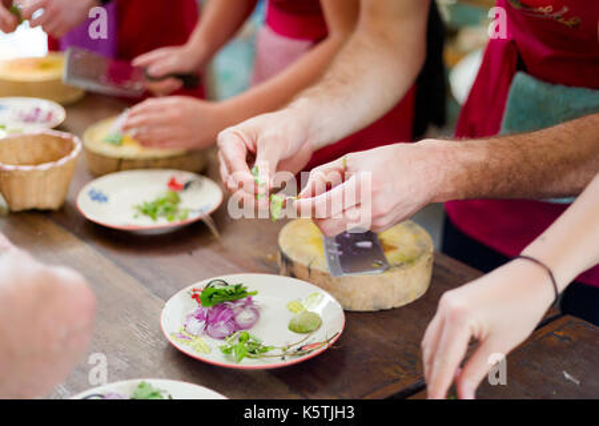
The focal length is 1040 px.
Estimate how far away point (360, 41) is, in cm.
162.8
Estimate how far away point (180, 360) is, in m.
1.195
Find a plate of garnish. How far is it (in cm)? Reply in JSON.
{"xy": [252, 321], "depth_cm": 124.0}
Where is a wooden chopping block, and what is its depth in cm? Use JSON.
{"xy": [362, 288], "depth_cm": 127.8}
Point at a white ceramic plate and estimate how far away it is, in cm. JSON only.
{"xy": [265, 324], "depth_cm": 124.2}
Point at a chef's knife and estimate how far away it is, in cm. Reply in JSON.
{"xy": [111, 75], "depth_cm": 192.2}
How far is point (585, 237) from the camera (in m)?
1.101
